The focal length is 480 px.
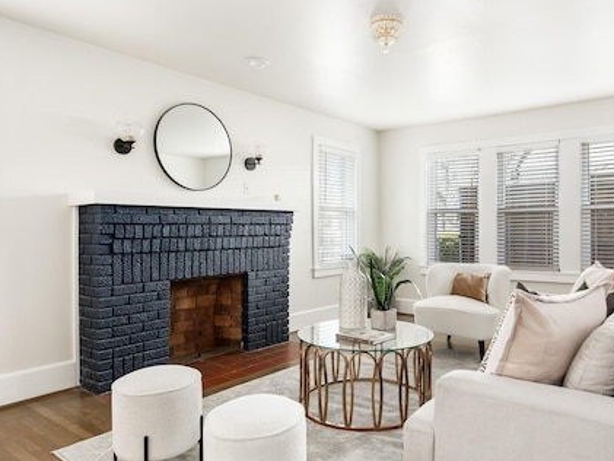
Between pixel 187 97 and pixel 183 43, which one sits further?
pixel 187 97

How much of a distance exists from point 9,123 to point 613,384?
368 centimetres

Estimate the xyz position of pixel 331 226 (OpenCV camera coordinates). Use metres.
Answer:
(0.31, -0.04, 5.76)

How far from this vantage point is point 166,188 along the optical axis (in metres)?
4.23

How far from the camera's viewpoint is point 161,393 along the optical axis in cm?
222

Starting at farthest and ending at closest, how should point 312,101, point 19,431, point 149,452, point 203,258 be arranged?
point 312,101 > point 203,258 > point 19,431 > point 149,452

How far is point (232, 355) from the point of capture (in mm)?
4378

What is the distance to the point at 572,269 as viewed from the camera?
4750 millimetres

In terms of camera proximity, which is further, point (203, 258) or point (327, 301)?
point (327, 301)

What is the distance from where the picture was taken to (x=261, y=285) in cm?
463

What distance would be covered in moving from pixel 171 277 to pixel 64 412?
115 cm

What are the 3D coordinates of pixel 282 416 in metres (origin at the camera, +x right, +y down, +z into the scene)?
(-0.09, 0.72, 1.87)

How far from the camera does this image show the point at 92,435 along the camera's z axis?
2779 mm

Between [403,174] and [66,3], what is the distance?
4199 mm

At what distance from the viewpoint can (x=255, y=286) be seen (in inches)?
180

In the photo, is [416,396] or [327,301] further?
[327,301]

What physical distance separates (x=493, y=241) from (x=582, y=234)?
0.97 metres

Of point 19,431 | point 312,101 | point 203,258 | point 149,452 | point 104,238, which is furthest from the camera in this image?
point 312,101

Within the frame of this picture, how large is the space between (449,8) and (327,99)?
7.42 feet

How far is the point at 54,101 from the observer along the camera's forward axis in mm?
3587

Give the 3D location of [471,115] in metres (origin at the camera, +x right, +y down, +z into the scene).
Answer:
(1.94, -1.34, 5.48)

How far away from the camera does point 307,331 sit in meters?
3.05

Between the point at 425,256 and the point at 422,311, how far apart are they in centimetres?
182
